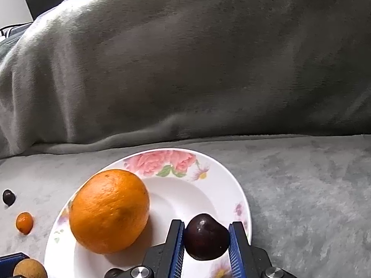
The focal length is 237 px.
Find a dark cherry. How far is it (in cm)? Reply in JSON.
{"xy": [205, 236], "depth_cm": 11.1}
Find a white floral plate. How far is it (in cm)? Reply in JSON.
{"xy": [232, 191], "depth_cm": 17.2}
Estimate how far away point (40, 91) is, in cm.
26.7
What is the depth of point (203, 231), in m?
0.112
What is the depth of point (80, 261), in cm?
17.6
